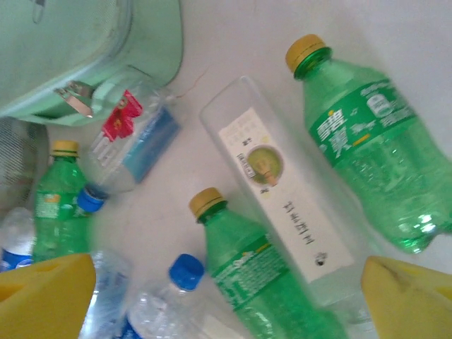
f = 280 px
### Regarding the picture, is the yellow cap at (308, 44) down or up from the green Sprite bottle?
up

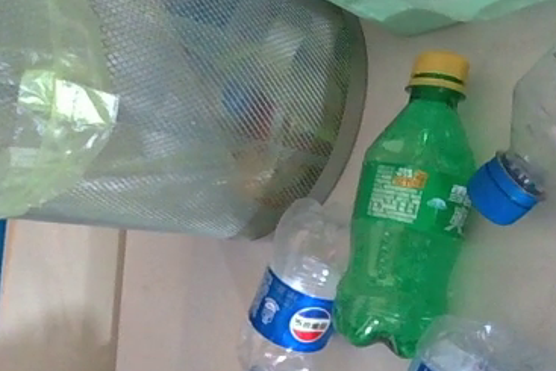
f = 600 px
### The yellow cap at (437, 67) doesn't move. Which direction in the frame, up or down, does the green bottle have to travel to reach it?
up

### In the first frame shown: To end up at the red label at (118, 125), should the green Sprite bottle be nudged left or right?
left

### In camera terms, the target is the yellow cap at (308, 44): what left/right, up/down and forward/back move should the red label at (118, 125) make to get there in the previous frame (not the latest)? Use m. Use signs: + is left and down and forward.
[-0.16, -0.05, -0.07]

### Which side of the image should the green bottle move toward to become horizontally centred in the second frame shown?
left

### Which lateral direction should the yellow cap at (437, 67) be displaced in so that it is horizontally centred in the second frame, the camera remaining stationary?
left

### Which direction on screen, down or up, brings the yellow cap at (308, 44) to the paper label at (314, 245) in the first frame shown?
down

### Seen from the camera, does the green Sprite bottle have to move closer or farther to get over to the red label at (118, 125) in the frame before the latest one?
farther

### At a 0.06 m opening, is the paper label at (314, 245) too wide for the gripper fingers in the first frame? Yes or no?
No.

